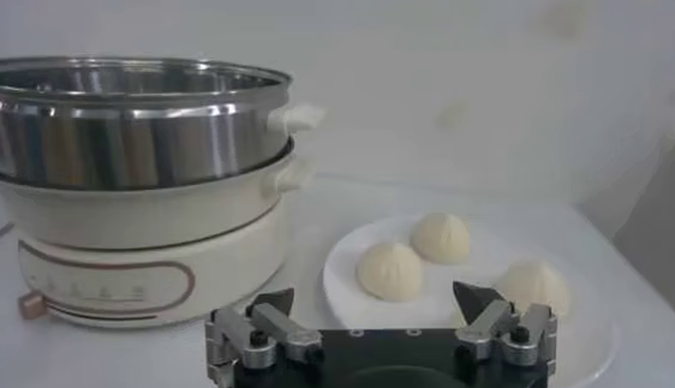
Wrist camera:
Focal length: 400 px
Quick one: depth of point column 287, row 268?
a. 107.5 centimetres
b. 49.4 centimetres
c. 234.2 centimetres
b
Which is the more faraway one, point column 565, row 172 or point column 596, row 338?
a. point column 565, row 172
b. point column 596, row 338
a
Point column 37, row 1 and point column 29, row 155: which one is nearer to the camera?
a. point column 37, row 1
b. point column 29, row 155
b
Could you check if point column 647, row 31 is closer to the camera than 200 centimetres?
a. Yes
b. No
a
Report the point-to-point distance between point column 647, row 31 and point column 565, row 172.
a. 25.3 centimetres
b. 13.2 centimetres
a
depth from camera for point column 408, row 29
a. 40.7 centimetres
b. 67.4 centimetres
b
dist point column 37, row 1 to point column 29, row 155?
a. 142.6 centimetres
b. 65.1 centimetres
b
